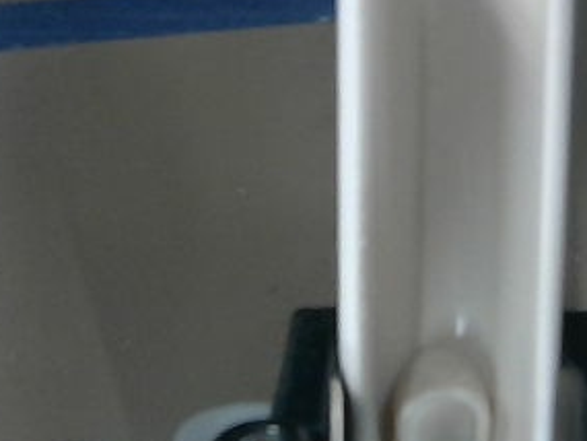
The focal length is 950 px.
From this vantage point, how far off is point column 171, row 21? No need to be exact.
7 inches from the camera.
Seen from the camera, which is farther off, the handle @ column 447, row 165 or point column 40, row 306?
point column 40, row 306
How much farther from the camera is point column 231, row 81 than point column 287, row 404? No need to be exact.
I'd say 3 inches.
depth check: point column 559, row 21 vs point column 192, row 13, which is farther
Point column 192, row 13 is the more distant one.
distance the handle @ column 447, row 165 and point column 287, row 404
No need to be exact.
Estimated: 2 inches.
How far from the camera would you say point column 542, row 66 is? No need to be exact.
Depth: 6 inches.
